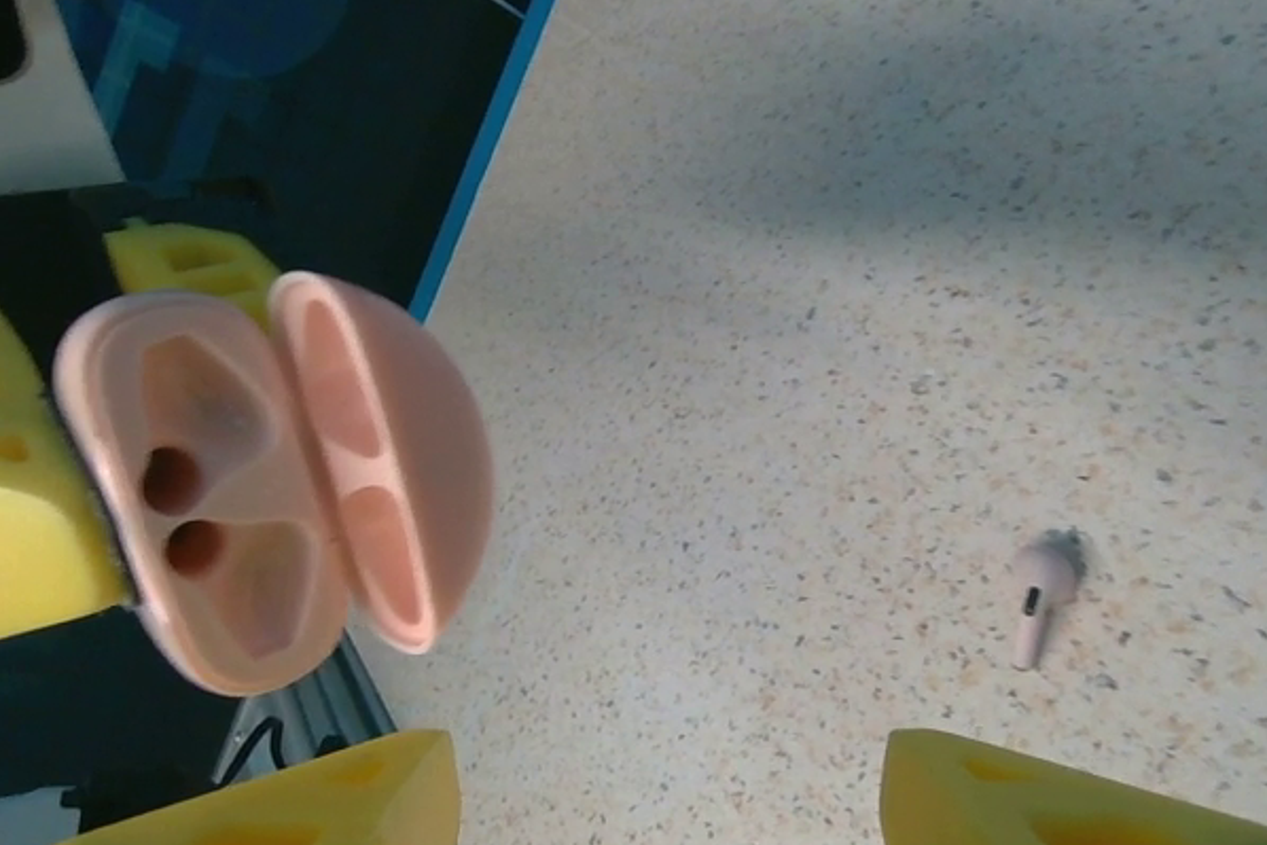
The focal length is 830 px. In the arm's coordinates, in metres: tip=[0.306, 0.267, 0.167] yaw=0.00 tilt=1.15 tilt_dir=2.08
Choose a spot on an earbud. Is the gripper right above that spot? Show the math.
Earbud: pixel (1039, 583)
Going straight down, the gripper lands at: (1177, 817)
Offset right in the image ~ -0.013 m
Offset up in the image ~ 0.056 m
Image right, in the arm's axes = (cos(yaw), sin(yaw)) = (cos(0.00), sin(0.00)) = (1.000, 0.000)
Image up, in the arm's axes = (-sin(yaw), cos(yaw)) = (0.000, 1.000)
Move = offset right * image right + offset up * image up = -0.013 * (1.000, 0.000) + 0.056 * (0.000, 1.000) = (-0.013, 0.056) m
New position = tip + move = (0.306, 0.267) + (-0.013, 0.056) = (0.293, 0.323) m
Length of the move = sqrt((-0.013)**2 + 0.056**2) = 0.057 m
Lined up (within 0.02 m)? 0.057 >= 0.02, so no
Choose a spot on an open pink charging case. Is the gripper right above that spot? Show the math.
Open pink charging case: pixel (274, 486)
Going straight down, the gripper lands at: (1177, 817)
Offset right in the image ~ -0.020 m
Offset up in the image ~ 0.030 m
Image right, in the arm's axes = (cos(yaw), sin(yaw)) = (cos(0.00), sin(0.00)) = (1.000, 0.000)
Image up, in the arm's axes = (-sin(yaw), cos(yaw)) = (0.000, 1.000)
Move = offset right * image right + offset up * image up = -0.020 * (1.000, 0.000) + 0.030 * (0.000, 1.000) = (-0.020, 0.030) m
New position = tip + move = (0.306, 0.267) + (-0.020, 0.030) = (0.286, 0.297) m
Length of the move = sqrt((-0.020)**2 + 0.030**2) = 0.036 m
Lined up (within 0.02 m)? 0.036 >= 0.02, so no
